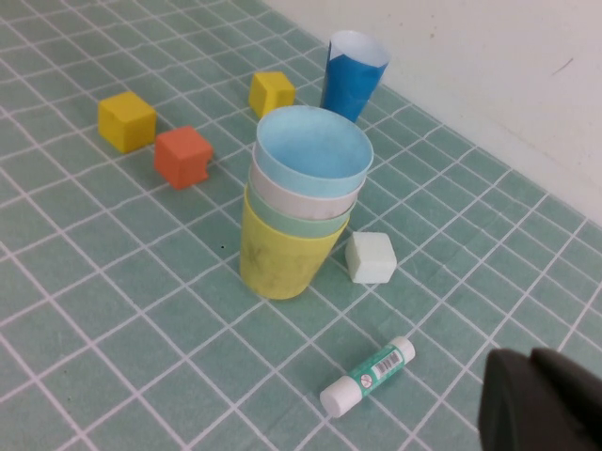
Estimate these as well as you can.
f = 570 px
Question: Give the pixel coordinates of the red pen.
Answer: can't see any red pen

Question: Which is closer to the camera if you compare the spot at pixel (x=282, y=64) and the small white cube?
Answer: small white cube

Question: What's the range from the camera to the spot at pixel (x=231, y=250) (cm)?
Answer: 50.3

